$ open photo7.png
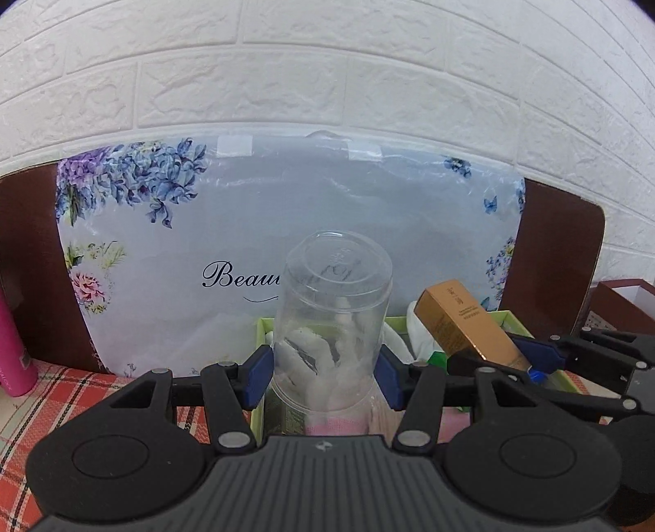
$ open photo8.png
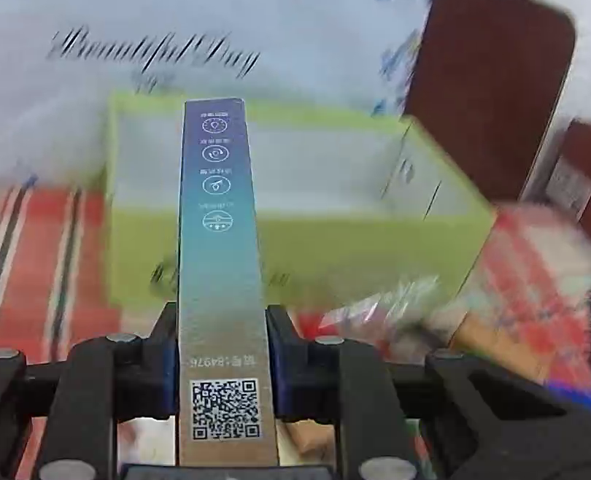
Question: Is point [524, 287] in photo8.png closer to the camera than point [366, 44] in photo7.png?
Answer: No.

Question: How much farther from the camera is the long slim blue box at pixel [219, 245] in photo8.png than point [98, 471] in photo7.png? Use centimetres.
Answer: 9.8 cm.

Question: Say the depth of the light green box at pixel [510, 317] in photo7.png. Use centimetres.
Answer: 29.9 cm.

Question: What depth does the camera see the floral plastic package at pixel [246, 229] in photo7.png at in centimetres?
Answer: 24.8 cm.

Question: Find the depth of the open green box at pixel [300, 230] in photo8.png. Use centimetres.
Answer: 33.9 cm.

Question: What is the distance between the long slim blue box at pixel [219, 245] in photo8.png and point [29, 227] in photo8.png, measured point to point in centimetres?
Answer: 31.4 cm.

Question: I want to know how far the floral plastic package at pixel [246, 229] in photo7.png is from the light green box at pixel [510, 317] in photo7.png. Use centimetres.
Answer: 29.6 cm.

